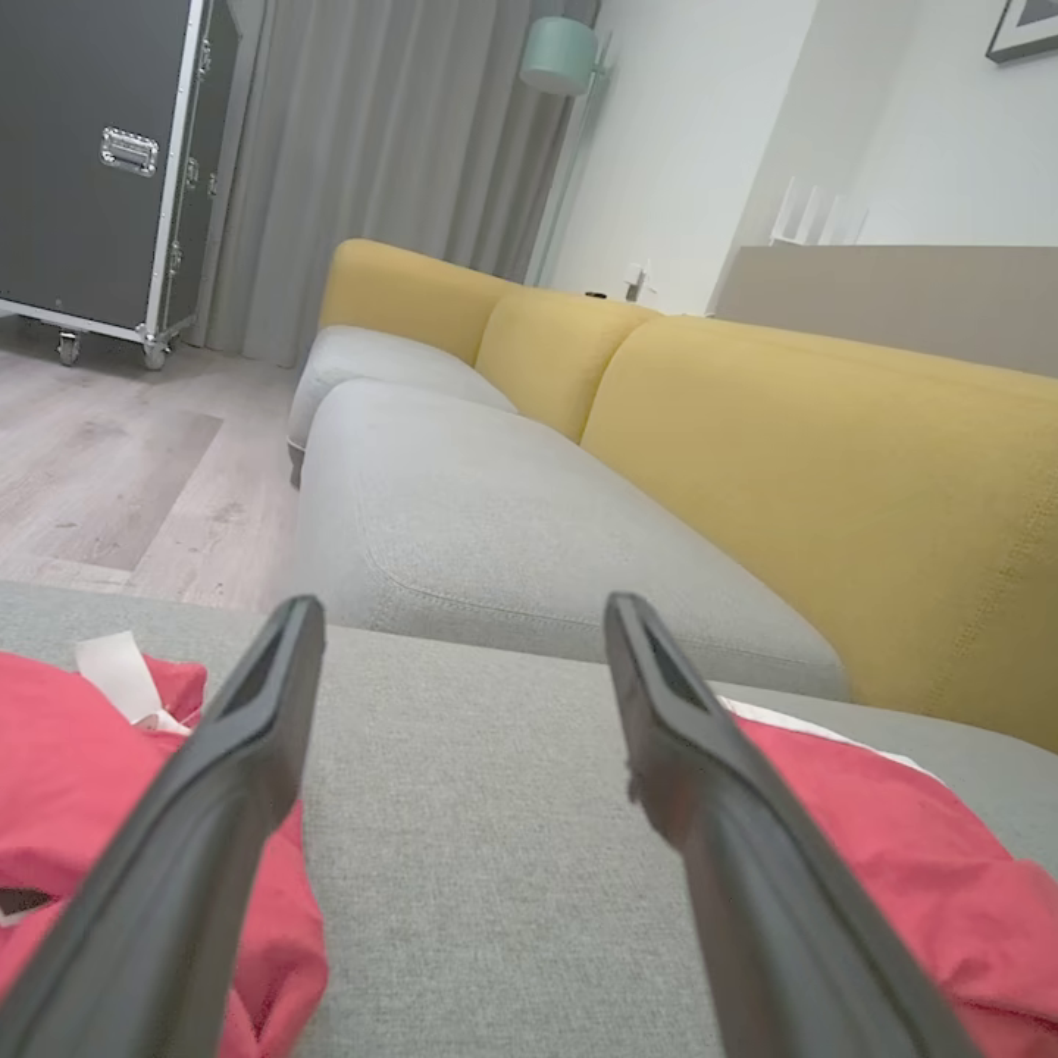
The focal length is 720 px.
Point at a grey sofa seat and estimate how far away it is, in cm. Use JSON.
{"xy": [475, 534], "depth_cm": 73.2}
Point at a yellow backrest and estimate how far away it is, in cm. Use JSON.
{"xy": [977, 512], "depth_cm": 72.6}
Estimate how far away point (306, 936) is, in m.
0.176
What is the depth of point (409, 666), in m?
0.411
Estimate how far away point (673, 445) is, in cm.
131.1
